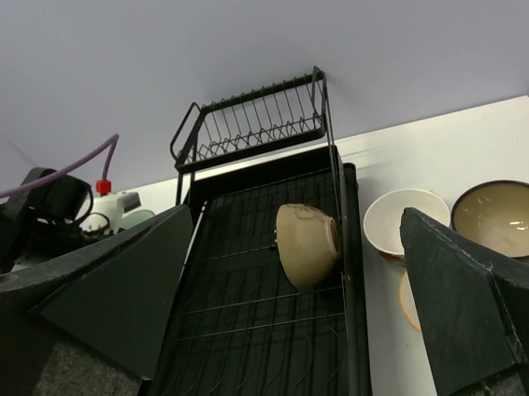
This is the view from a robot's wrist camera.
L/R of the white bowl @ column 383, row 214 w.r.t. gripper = right
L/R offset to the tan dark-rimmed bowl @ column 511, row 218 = 27.0 cm to the right
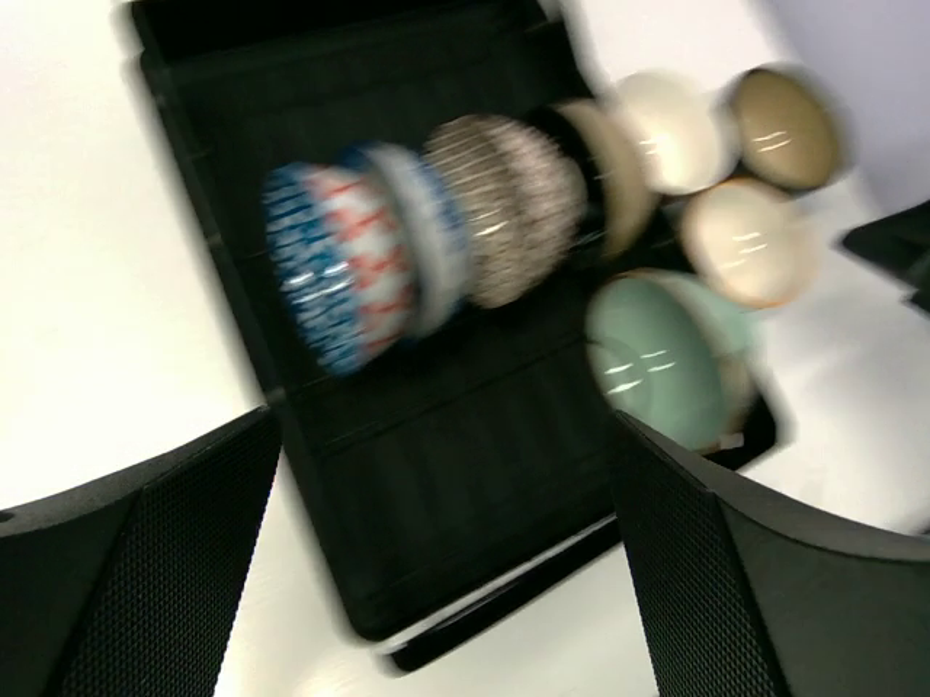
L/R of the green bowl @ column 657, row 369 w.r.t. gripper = right
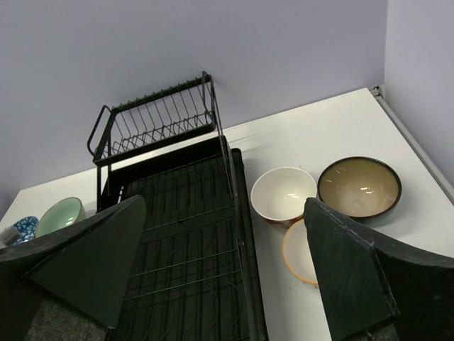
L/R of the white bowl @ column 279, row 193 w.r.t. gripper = right
